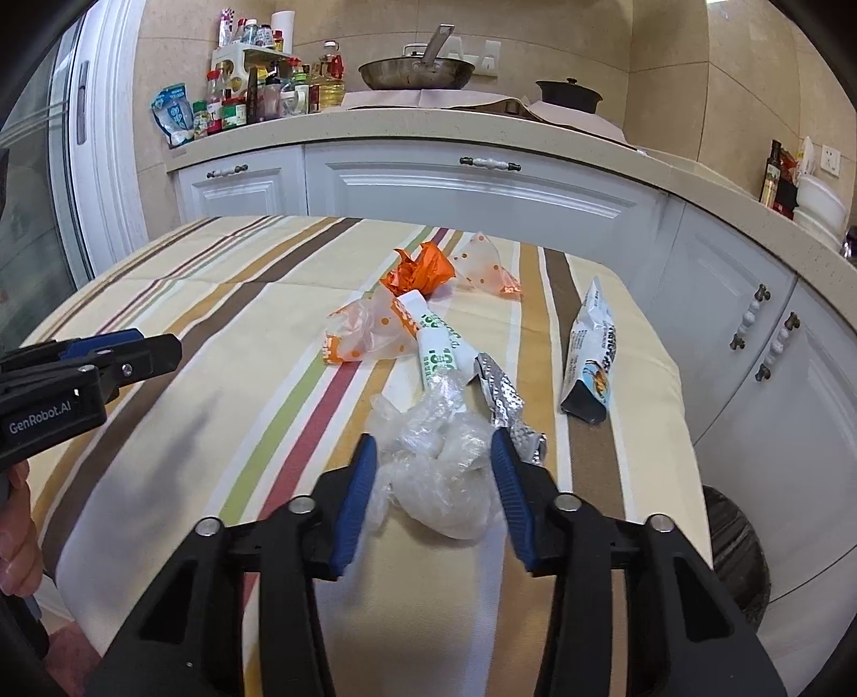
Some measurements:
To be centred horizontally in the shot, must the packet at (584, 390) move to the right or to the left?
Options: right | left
left
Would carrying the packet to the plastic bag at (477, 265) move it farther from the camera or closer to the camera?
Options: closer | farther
farther
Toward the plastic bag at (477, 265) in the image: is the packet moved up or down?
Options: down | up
up
